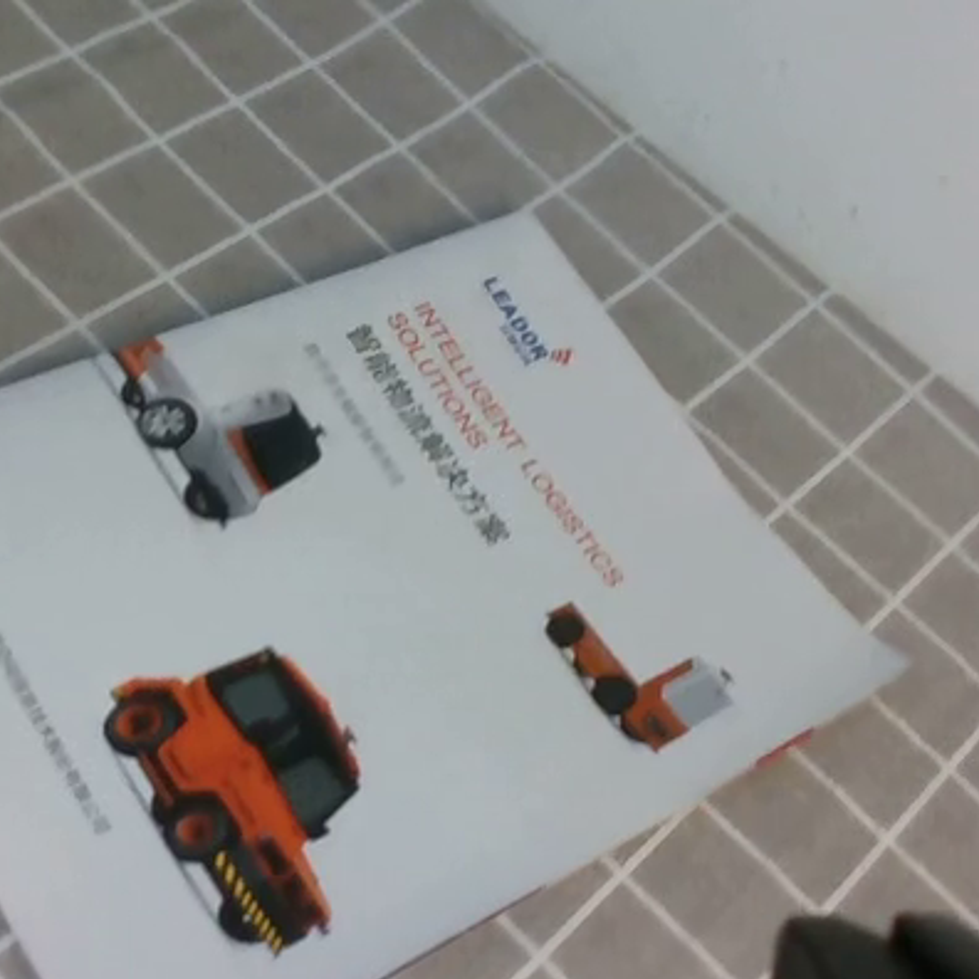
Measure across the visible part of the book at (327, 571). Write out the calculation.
Physical span ≈ 21.1 cm
Edges: (188, 327), (514, 898)
Span in pixels = √((514 - 188)² + (898 - 327)²) = 658 px
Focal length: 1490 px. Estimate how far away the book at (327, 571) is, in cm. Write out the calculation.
Distance = focal length × physical span / span in pixels = 1490 × 21.1 / 658 = 47.8 cm
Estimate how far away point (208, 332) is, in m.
0.494
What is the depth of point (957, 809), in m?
0.484
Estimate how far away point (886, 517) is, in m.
0.536
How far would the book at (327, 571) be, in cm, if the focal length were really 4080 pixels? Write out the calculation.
Distance = focal length × physical span / span in pixels = 4080 × 21.1 / 658 = 130.8 cm
